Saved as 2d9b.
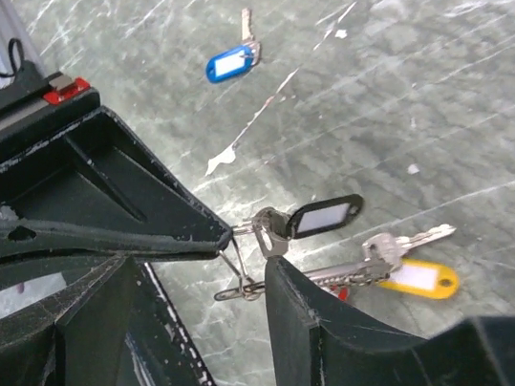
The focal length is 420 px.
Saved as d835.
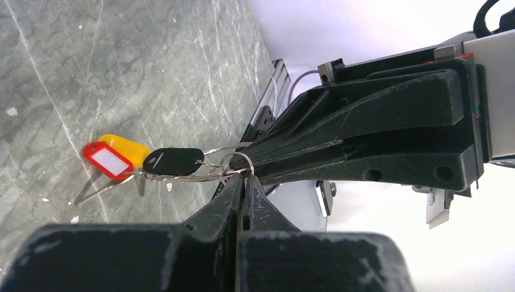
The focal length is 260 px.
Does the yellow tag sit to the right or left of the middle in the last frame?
left
